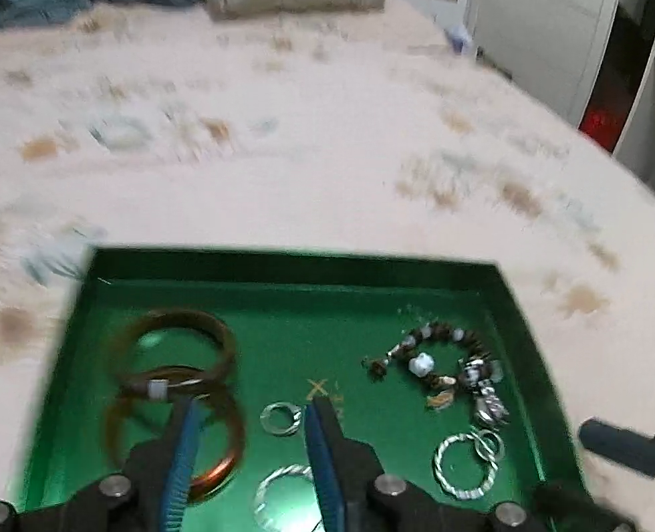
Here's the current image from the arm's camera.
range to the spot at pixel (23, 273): 0.250 meters
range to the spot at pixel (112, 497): 0.062 meters
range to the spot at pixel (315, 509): 0.180 meters
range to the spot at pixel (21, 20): 0.730 meters
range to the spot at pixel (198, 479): 0.171 meters
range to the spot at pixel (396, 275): 0.295 meters
